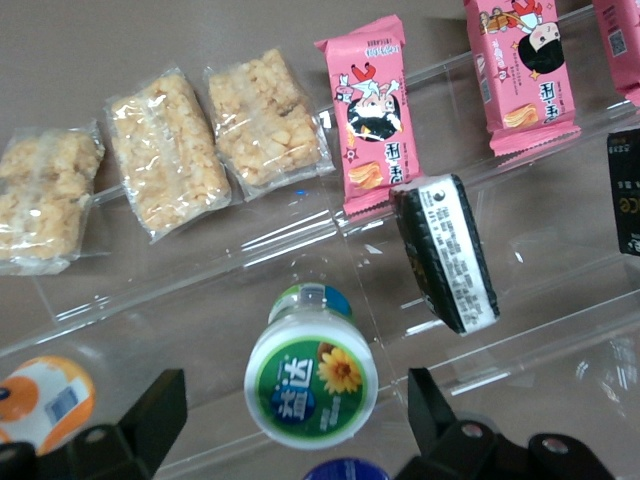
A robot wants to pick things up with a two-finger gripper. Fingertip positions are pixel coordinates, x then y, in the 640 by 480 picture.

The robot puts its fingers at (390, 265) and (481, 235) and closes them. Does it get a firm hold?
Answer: Yes

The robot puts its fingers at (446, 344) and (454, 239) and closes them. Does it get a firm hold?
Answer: No

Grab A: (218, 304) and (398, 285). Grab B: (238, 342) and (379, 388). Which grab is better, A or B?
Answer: B

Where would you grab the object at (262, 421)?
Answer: [[233, 356], [390, 361]]

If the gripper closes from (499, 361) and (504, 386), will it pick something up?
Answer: No

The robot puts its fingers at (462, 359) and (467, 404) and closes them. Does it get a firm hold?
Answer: Yes

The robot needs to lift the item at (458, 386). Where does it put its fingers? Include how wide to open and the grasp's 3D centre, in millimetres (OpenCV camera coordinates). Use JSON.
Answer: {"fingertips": [[463, 365], [467, 398]], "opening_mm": 30, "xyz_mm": [121, 122, 328]}

